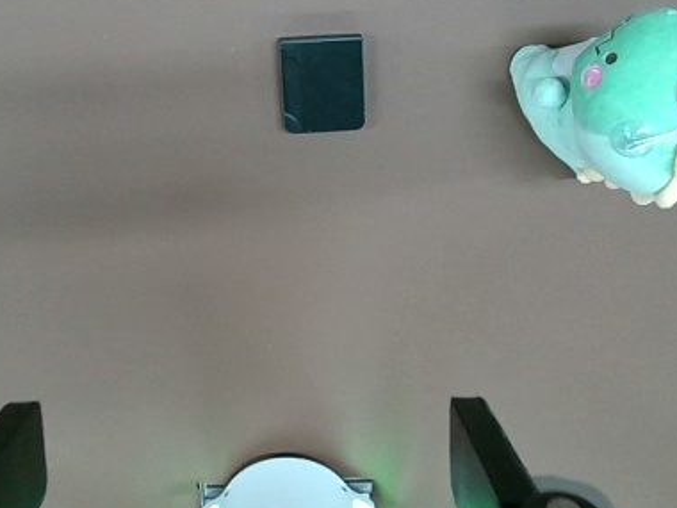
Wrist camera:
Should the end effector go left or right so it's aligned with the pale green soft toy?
Right
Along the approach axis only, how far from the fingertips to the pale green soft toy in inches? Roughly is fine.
About 11 in
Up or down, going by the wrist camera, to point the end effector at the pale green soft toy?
Up
